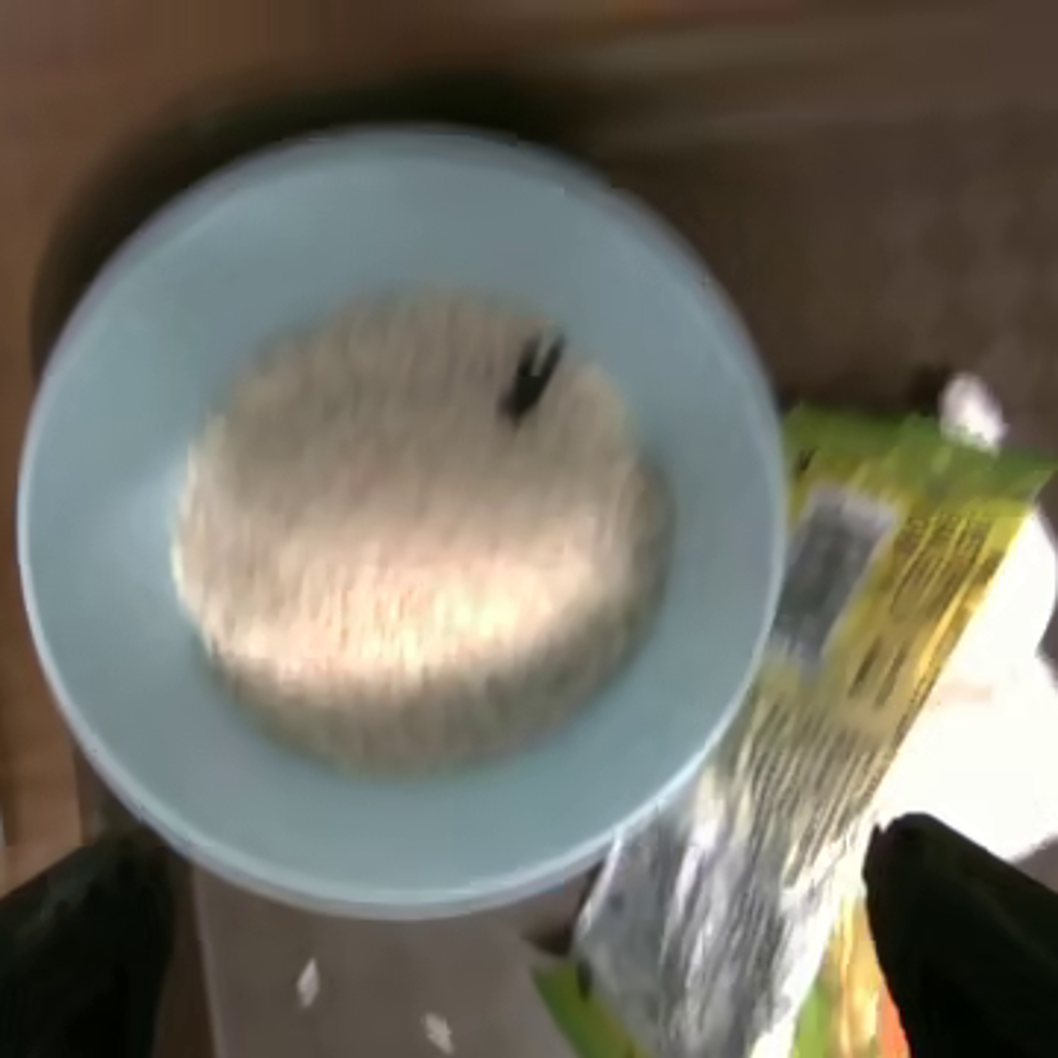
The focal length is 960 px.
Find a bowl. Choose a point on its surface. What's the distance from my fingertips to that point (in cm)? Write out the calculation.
Where the fingertips would meet: at (513, 867), depth ≈ 9.5 cm
Bowl: at (371, 210), depth ≈ 16.5 cm
Ahead = object depth - fingertip depth = 16.5 - 9.5 = 7.0 cm
Right of the fingertips ≈ -2.5 cm
Down from the fingertips ≈ -8.9 cm
Distance = √(ahead² + right² + down²) = √(7.0² + (-2.5)² + (-8.9)²) = 11.6 cm
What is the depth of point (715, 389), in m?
0.16
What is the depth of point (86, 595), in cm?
15.9
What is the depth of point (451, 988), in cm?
19.6
